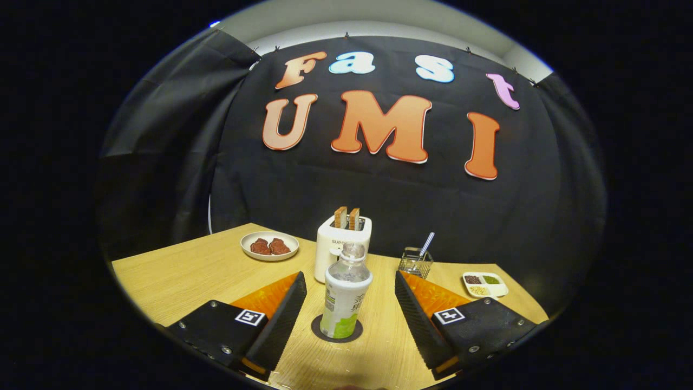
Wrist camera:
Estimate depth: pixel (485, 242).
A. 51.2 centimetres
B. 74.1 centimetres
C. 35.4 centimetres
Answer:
A.
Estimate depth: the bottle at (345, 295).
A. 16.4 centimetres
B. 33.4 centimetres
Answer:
A.
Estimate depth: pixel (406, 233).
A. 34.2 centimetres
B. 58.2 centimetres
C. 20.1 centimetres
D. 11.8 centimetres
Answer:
B.
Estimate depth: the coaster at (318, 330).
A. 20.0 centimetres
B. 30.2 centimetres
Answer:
A.
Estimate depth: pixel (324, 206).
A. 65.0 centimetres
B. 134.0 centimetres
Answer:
A.
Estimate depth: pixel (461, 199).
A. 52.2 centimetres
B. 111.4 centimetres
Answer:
A.
